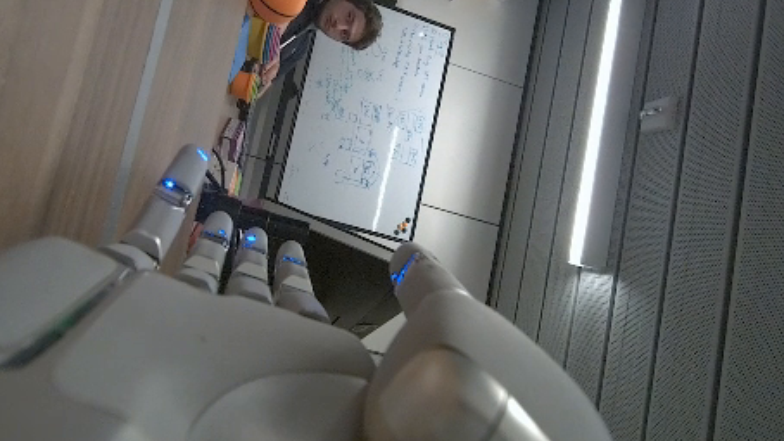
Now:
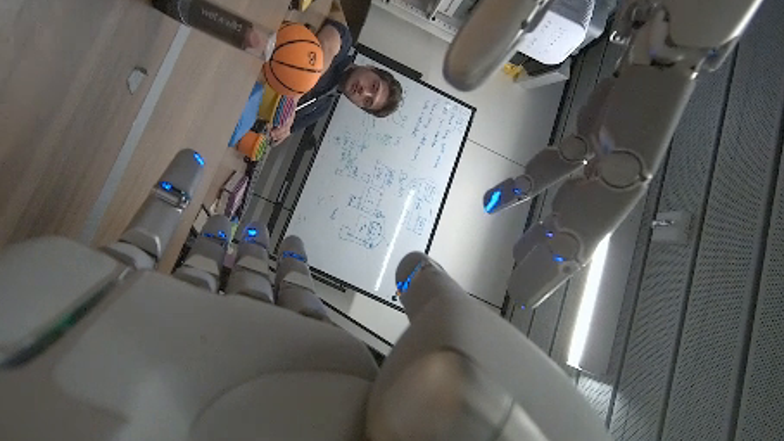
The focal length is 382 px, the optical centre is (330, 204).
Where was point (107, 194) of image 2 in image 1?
[141, 110]
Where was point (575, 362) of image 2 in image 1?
[577, 258]
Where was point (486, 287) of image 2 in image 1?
[482, 209]
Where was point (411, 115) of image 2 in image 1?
[391, 45]
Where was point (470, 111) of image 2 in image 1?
[449, 32]
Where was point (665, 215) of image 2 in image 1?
[652, 103]
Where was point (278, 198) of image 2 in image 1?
[268, 153]
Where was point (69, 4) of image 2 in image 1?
out of view
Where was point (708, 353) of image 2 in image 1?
[702, 226]
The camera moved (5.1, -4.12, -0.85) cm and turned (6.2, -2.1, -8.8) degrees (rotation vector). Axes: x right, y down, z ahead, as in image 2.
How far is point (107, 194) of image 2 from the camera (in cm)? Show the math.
Same point in image 1: (141, 110)
Lens distortion: small
With the camera's turn undone = (141, 110) rotated by (-6.2, 2.1, 8.8) degrees = (175, 128)
Parallax in x = 175 − 107 = 68 px
Pixels from centre = 175 − 330 = -155 px
Depth = (focal length × move right − pixels from centre × move ahead) ÷ parallax = (382 × 5.1 − (-155) × (-0.85)) ÷ 68 = (1948.2 − 131.75) ÷ 68 = 1816.45 ÷ 68 = 26.7 cm
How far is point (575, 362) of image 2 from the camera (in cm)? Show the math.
Same point in image 1: (577, 258)
Lens distortion: small, but non-square pixels can throw off triangulation
Estimated depth ≈ 151.0 cm
